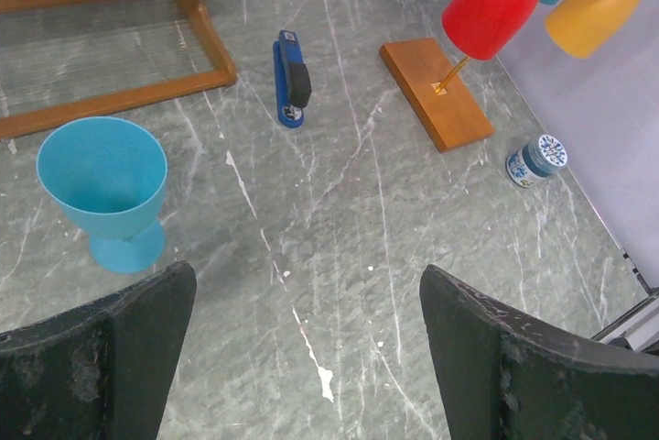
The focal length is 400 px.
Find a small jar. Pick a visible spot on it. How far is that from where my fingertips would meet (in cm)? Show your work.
Where the fingertips would meet: pixel (305, 269), depth ≈ 14.9 cm
Small jar: pixel (537, 160), depth ≈ 62.2 cm
Ahead = object depth - fingertip depth = 62.2 - 14.9 = 47.3 cm
Right of the fingertips ≈ 34.8 cm
Down from the fingertips ≈ -11.5 cm
Distance = √(ahead² + right² + down²) = √(47.3² + 34.8² + (-11.5)²) = 59.8 cm
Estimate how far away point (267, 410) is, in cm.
41.0
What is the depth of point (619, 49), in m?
0.666
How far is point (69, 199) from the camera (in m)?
0.319
